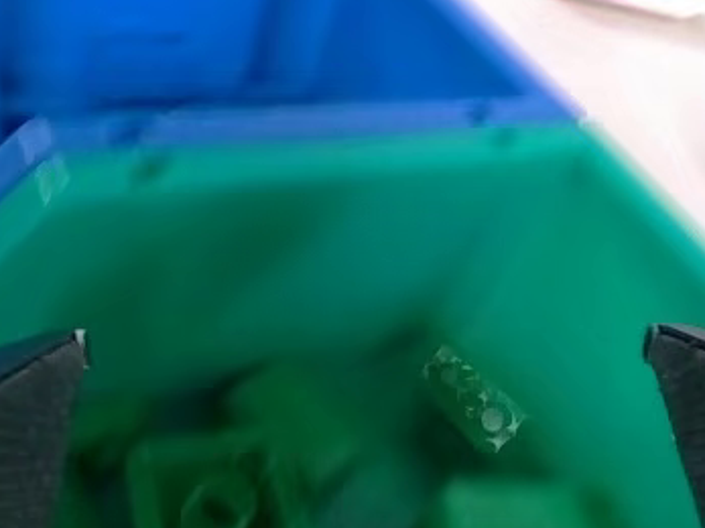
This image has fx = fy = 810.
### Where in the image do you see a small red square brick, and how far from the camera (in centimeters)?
I don't see the small red square brick anywhere in the frame.

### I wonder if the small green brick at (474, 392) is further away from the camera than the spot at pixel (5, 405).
Yes

